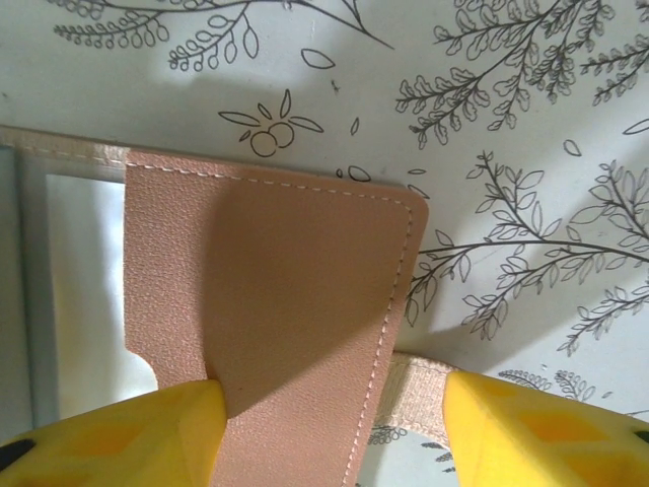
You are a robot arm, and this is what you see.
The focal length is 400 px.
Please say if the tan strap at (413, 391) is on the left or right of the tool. Right, judging by the image.
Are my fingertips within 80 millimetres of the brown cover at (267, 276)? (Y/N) Y.
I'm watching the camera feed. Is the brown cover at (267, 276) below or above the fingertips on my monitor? In the frame, the brown cover at (267, 276) is above the fingertips.
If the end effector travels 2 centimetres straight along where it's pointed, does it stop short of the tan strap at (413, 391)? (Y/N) N.
